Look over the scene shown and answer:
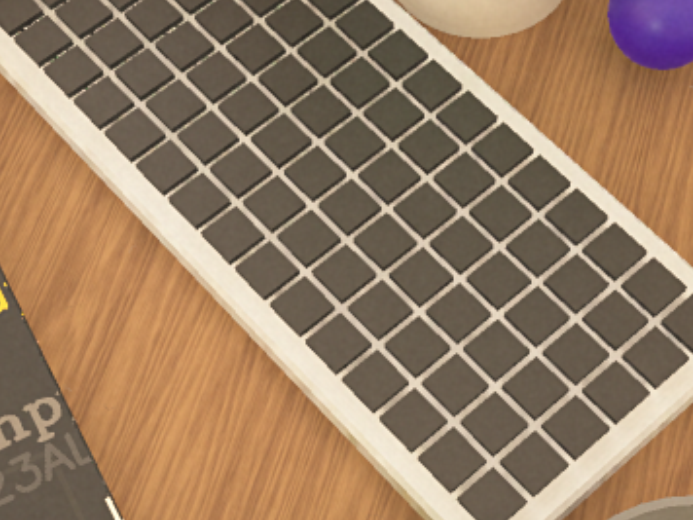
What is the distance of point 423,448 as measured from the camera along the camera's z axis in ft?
1.47

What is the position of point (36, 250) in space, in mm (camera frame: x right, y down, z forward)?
(-113, -3, 507)

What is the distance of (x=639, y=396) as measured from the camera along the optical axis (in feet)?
1.47

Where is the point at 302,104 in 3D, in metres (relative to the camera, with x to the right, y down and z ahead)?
(-0.016, -0.057, 0.512)

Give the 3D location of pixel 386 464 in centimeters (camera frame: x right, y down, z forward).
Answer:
(1.3, 6.7, 44.5)

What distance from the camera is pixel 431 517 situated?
1.433 feet

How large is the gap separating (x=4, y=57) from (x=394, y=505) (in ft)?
0.75

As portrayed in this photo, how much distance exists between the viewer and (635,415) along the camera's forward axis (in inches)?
17.64

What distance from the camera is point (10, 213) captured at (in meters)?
0.52

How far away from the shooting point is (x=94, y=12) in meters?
0.54

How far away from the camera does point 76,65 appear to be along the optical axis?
525 mm

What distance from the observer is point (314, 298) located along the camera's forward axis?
472 millimetres

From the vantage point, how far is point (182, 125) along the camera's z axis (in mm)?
512
